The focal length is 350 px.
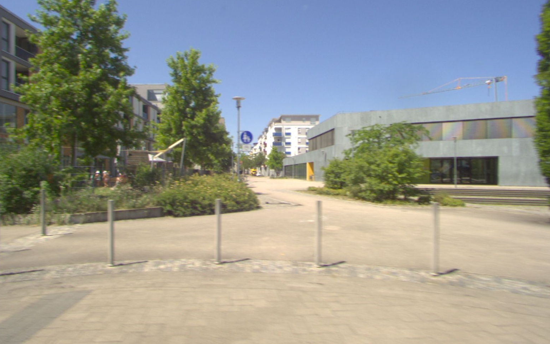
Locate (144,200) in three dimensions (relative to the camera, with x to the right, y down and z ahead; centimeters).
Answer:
(-403, 85, 1052)

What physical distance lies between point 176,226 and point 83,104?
19.7 ft

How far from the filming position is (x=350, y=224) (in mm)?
9106

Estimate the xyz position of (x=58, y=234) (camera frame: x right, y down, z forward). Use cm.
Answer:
(-454, 126, 706)

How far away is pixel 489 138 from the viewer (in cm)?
3713

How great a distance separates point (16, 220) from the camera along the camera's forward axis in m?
8.65

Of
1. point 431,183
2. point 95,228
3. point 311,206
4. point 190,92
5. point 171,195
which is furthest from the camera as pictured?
point 431,183

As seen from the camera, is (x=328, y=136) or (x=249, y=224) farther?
(x=328, y=136)

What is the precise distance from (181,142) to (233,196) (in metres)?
10.2

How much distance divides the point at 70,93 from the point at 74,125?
346 cm

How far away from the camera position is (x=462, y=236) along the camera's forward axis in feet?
25.5

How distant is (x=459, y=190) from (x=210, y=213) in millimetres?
28873

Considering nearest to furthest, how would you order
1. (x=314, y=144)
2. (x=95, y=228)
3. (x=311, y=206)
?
(x=95, y=228)
(x=311, y=206)
(x=314, y=144)

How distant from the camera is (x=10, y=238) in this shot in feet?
21.7

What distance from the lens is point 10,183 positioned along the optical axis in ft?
28.3

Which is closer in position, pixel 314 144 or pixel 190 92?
pixel 190 92

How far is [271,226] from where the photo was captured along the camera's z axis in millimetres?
8463

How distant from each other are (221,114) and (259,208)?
68.6 ft

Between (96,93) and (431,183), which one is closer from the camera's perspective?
(96,93)

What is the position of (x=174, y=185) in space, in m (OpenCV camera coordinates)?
(-3.63, 0.47, 12.43)

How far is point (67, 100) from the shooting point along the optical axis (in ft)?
39.7

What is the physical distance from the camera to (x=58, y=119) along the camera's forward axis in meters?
10.1

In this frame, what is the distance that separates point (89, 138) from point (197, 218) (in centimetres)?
666
